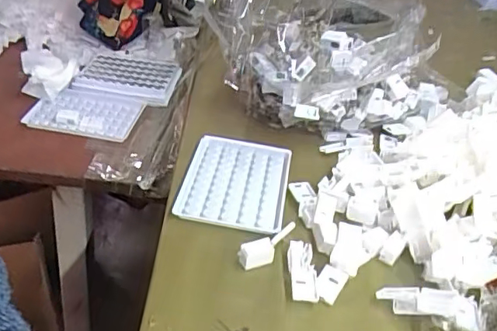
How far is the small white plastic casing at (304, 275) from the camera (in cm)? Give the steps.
Opposite edges: (298, 240), (306, 302)
True span: about 4.8 cm
Span in the image = sqrt((306 - 298)^2 + (302 - 240)^2) = 63 px
Focal length: about 540 px
Distance from the camera = focal length * true span / span in the image = 540 * 4.8 / 63 = 41.1 cm
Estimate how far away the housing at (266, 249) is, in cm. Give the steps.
Opposite edges: (237, 254), (295, 227)
True span: about 5.1 cm
Span in the image = sqrt((295 - 237)^2 + (254 - 227)^2) = 64 px
Distance from the camera = focal length * true span / span in the image = 540 * 5.1 / 64 = 43.0 cm
